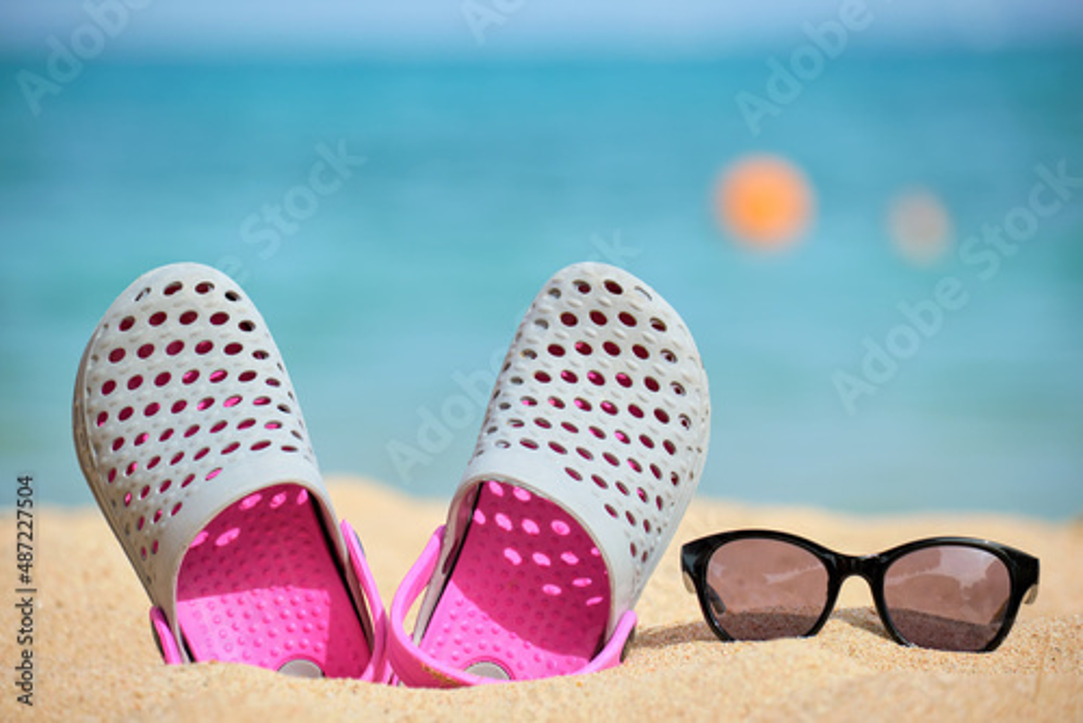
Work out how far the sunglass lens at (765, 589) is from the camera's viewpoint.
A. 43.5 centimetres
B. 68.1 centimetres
B.
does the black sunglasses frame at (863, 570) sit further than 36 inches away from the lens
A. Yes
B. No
B.
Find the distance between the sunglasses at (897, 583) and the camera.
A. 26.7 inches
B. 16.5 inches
A.
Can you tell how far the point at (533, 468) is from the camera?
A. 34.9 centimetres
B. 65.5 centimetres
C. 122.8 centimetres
B.
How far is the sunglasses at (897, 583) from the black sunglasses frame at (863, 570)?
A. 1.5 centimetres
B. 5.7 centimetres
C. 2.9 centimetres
A.
